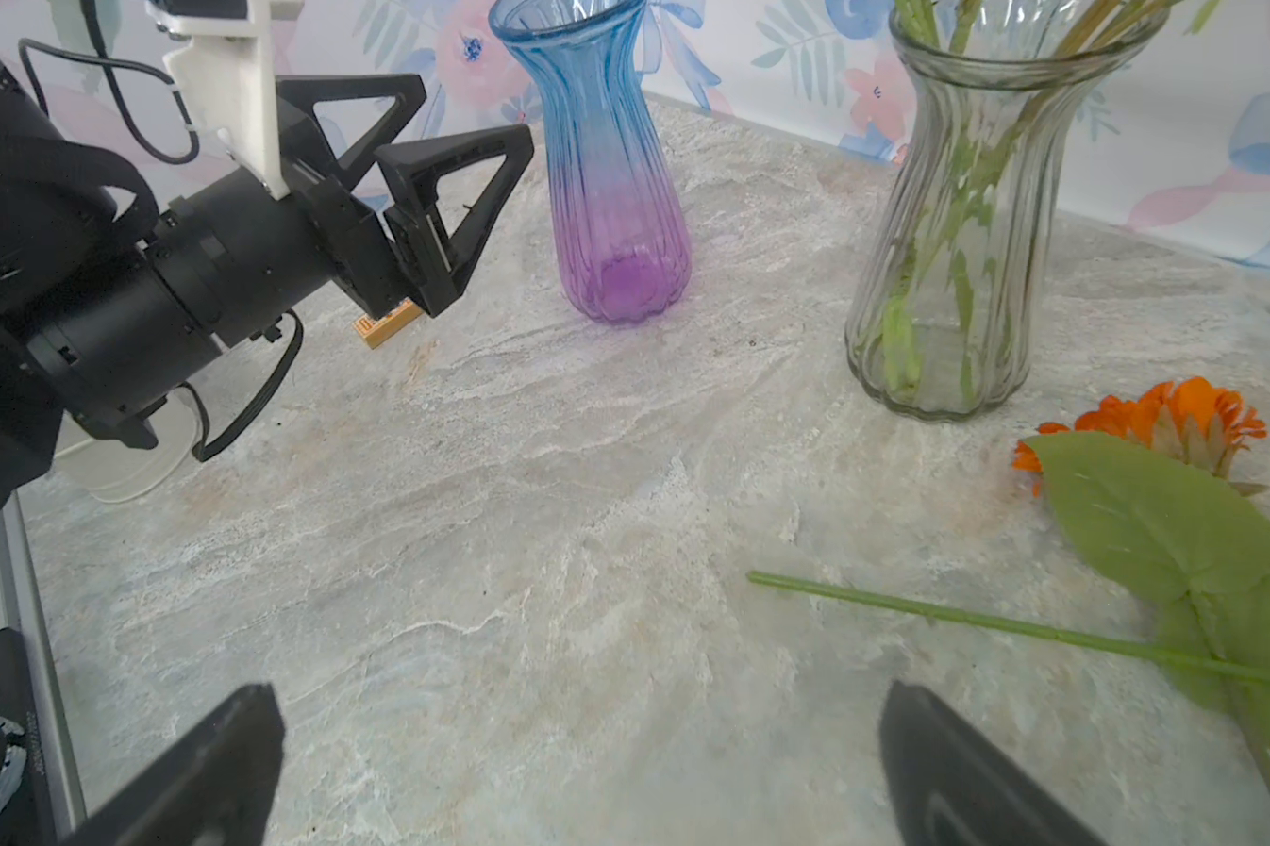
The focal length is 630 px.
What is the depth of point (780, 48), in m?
0.620
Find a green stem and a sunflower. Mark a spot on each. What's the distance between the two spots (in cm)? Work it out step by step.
Green stem: at (997, 624), depth ≈ 31.5 cm
Sunflower: at (1176, 420), depth ≈ 30.2 cm
Difference in the image plane ≈ 12.3 cm
Depth difference = 31.5 − 30.2 = 1.3 cm
Total distance = √(difference in the image plane² + depth difference²) = √(12.3² + 1.3²) = 12.4 cm
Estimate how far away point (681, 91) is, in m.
0.744
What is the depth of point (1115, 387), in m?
0.387
